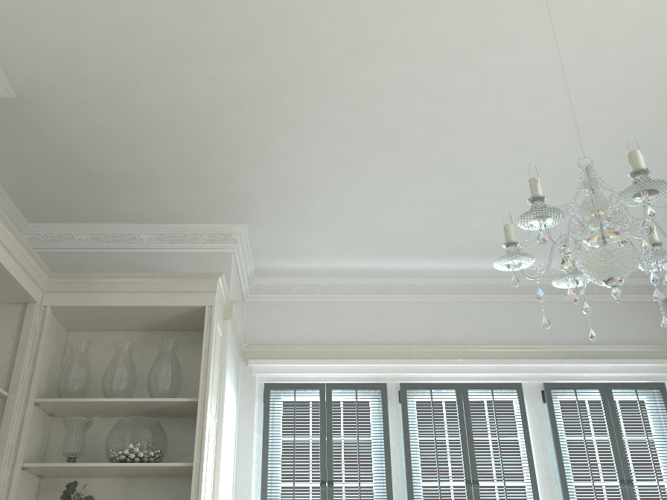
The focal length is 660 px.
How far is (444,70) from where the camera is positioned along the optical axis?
9.99 feet

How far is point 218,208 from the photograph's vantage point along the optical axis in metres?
4.09

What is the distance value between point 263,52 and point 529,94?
4.24ft

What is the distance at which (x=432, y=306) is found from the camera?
16.4ft

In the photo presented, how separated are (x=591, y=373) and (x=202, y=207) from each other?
2980 mm

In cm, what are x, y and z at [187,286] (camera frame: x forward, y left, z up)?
(368, 82, -20)

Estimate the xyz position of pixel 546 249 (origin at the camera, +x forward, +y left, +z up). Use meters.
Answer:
(4.65, -1.48, 0.00)

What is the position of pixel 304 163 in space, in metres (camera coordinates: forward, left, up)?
(3.67, 0.16, 0.48)

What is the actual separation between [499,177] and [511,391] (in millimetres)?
1727

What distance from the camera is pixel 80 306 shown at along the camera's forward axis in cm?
361

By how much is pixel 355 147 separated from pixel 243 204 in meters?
0.88

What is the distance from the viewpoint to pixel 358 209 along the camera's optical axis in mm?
4122

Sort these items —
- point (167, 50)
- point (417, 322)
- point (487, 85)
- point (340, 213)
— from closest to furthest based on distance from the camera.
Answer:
point (167, 50)
point (487, 85)
point (340, 213)
point (417, 322)

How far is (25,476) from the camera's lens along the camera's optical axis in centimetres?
335

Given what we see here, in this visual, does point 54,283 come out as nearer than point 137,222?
Yes

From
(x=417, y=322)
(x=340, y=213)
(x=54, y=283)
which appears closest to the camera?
(x=54, y=283)

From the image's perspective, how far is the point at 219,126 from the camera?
11.1 feet

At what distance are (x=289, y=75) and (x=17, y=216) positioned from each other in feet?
7.01

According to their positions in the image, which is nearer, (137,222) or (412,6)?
(412,6)

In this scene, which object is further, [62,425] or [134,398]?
[62,425]

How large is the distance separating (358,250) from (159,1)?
2371 mm

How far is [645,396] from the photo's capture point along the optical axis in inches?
188

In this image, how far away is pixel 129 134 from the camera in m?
3.41
